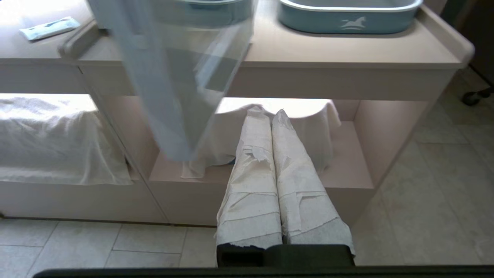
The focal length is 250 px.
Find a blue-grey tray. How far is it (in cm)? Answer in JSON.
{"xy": [347, 17], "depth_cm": 57.9}
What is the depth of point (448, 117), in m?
1.647
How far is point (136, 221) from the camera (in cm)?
119.6
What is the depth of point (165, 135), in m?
0.290
